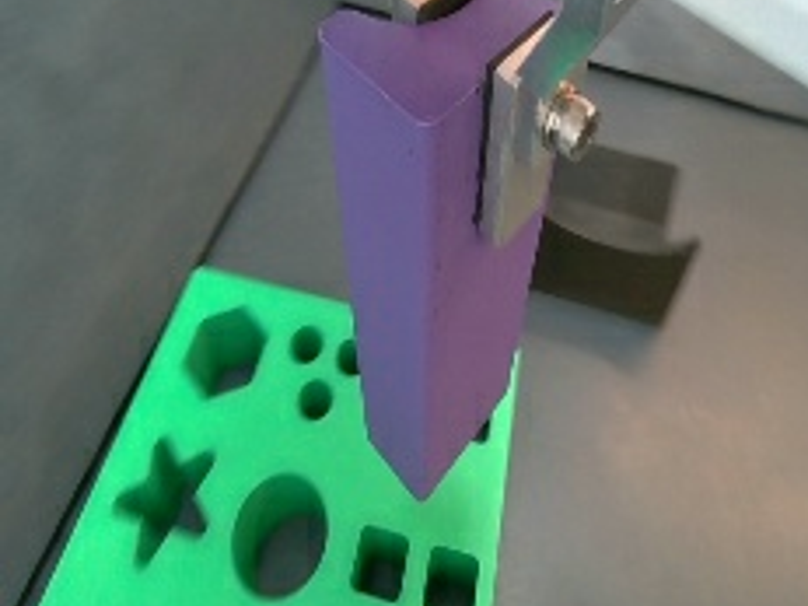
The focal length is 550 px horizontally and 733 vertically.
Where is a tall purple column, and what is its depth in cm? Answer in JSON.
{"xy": [438, 310], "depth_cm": 15.7}
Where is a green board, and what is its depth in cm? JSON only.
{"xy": [239, 544], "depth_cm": 31.2}
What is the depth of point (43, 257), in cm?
34.4
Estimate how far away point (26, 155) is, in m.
0.327
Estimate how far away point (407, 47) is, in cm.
12.6
